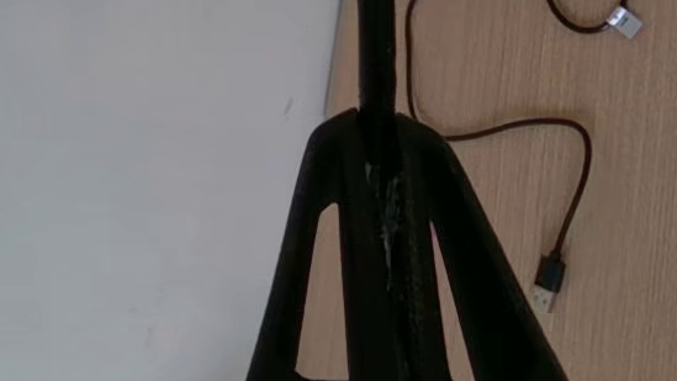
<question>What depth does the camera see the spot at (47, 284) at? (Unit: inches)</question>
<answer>About 17.0in.</answer>
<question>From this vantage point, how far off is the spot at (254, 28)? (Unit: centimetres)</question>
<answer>I'd estimate 53.3cm.</answer>
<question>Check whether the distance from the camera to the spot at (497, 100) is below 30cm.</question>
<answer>No.</answer>
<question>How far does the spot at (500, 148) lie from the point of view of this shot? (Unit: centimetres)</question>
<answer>Approximately 47.7cm.</answer>
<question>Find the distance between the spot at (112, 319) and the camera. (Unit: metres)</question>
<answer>Estimated at 0.462m.</answer>
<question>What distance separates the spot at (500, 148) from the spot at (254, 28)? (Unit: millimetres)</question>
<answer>Close to 181mm.</answer>
